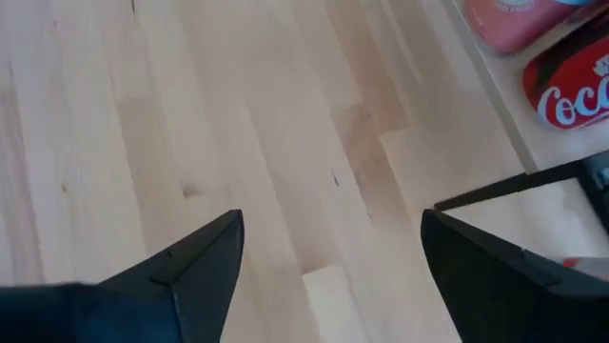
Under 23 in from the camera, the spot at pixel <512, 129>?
Yes.
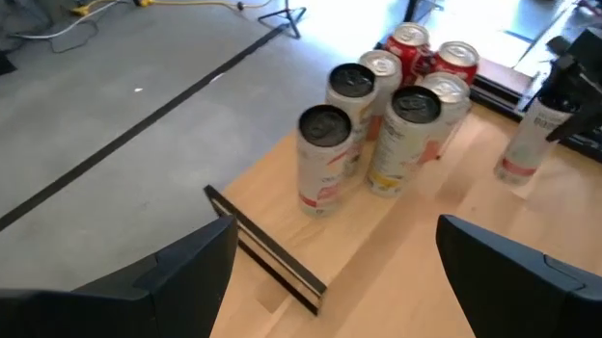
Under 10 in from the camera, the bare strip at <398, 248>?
No.
